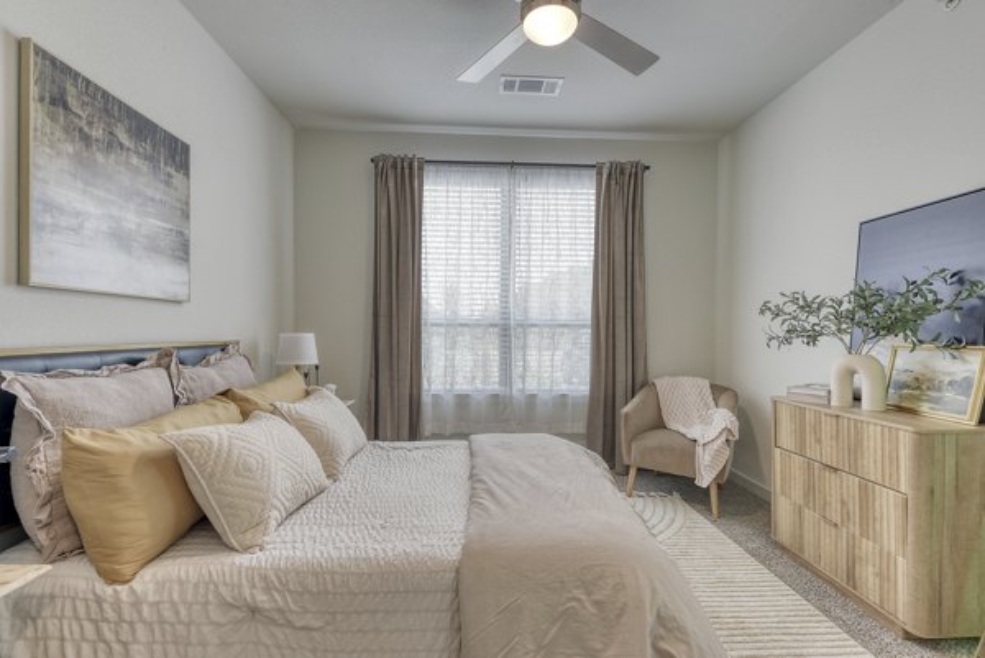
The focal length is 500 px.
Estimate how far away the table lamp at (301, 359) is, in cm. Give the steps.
Opposite edges: (309, 332), (309, 384)
Physical size ≈ 34.8 cm
Apparent size = 384 - 332 = 52 px
Distance = focal length × physical size / apparent size = 500 × 34.8 / 52 = 334.6 cm
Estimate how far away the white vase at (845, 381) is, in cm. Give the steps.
Opposite edges: (829, 383), (887, 383)
Physical size ≈ 26.8 cm
Apparent size = 887 - 829 = 58 px
Distance = focal length × physical size / apparent size = 500 × 26.8 / 58 = 231.0 cm
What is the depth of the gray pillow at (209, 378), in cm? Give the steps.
Opposite edges: (174, 388), (251, 364)
Physical size ≈ 37.6 cm
Apparent size = √((251 - 174)² + (388 - 364)²) = 81 px
Distance = focal length × physical size / apparent size = 500 × 37.6 / 81 = 232.1 cm
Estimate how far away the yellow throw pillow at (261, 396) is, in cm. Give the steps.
Opposite edges: (236, 405), (305, 381)
Physical size ≈ 34.9 cm
Apparent size = √((305 - 236)² + (405 - 381)²) = 73 px
Distance = focal length × physical size / apparent size = 500 × 34.9 / 73 = 239.0 cm
